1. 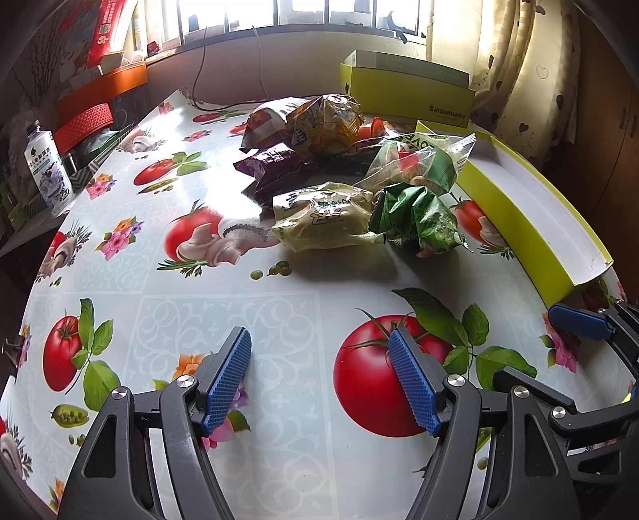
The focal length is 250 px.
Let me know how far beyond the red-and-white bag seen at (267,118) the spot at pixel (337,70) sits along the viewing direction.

~309 millimetres

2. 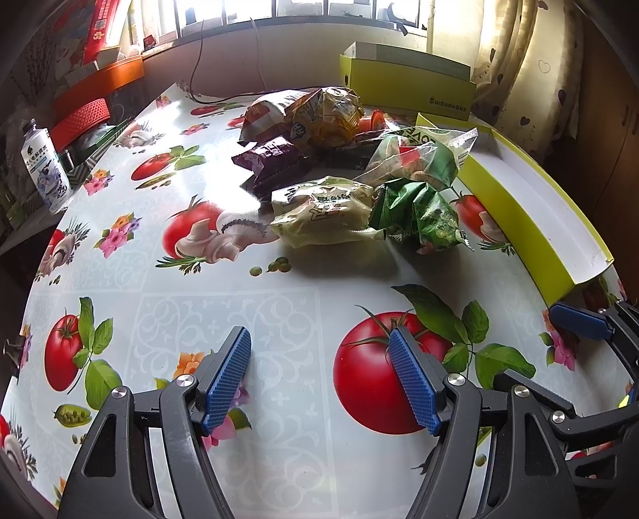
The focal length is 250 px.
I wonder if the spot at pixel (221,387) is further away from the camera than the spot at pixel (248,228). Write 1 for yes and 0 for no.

0

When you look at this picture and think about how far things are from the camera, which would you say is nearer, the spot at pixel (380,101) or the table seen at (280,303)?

the table seen at (280,303)

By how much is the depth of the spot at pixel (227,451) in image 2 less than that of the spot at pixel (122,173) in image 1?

181 millimetres

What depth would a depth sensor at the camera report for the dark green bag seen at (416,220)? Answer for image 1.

~132 millimetres

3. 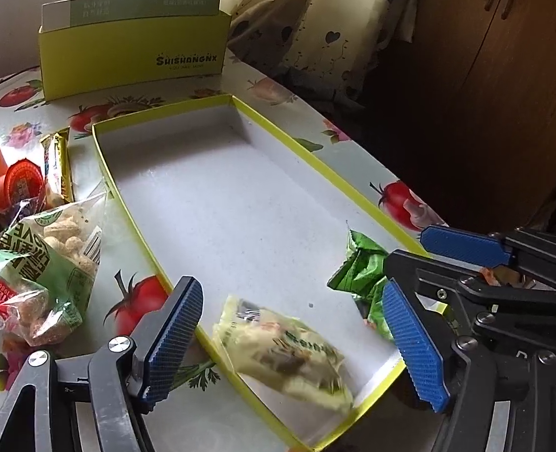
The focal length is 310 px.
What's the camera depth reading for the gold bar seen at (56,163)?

~201 millimetres

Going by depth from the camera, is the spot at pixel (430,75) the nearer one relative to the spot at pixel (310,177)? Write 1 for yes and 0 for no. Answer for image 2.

0

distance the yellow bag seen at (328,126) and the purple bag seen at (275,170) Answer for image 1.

~63 millimetres

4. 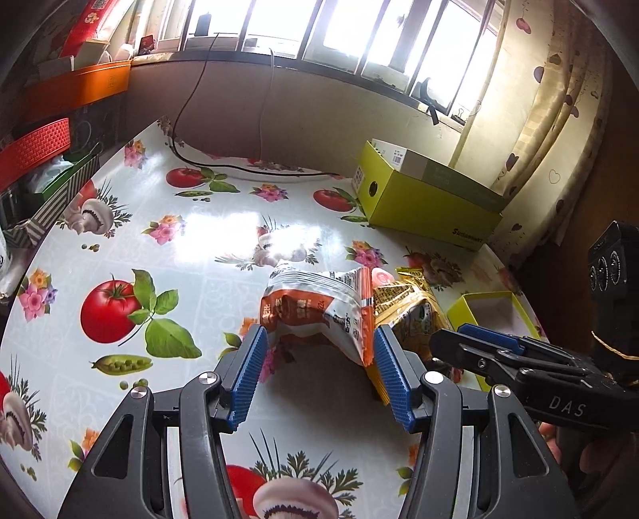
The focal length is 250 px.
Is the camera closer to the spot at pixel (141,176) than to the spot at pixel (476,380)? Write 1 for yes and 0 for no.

0

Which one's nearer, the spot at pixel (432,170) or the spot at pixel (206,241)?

the spot at pixel (206,241)

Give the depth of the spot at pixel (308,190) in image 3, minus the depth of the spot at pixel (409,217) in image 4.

-101 millimetres

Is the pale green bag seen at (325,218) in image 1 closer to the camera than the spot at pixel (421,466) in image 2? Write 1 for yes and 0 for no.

0

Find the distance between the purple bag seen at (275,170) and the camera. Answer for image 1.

~188 millimetres

